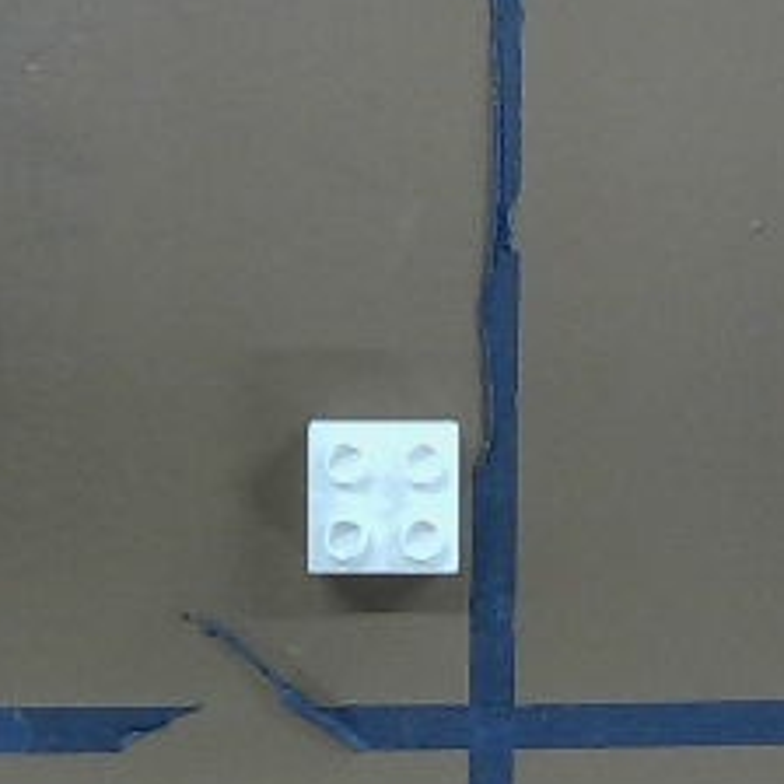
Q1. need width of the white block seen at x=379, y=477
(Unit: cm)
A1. 3 cm

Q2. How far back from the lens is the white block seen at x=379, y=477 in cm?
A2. 34 cm

